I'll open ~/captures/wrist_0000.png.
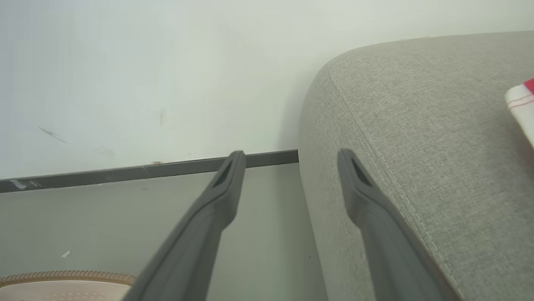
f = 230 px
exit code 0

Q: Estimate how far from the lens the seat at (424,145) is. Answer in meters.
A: 0.166
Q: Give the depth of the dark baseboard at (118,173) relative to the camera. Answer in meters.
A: 0.620
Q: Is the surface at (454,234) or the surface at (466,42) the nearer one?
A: surface at (454,234)
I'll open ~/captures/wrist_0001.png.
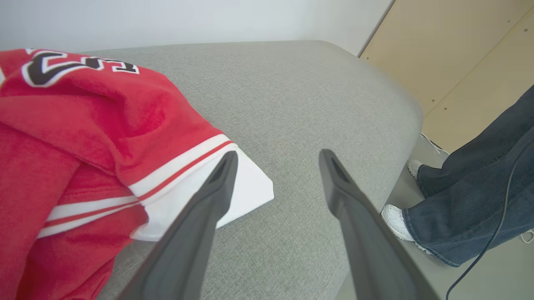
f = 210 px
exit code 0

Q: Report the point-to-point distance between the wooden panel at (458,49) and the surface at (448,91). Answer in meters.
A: 0.192
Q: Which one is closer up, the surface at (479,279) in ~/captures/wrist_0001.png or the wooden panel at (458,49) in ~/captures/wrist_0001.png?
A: surface at (479,279) in ~/captures/wrist_0001.png
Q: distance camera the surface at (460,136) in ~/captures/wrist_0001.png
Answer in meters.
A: 1.086
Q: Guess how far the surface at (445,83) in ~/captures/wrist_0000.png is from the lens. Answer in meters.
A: 0.199
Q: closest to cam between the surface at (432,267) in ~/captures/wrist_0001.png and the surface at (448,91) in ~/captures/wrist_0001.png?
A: surface at (432,267) in ~/captures/wrist_0001.png
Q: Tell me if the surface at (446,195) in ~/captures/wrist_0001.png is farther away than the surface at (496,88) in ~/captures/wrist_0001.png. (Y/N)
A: N.
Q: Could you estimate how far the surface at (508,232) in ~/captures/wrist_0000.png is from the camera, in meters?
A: 0.115
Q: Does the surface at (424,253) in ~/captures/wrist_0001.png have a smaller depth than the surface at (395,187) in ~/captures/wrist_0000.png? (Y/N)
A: N.
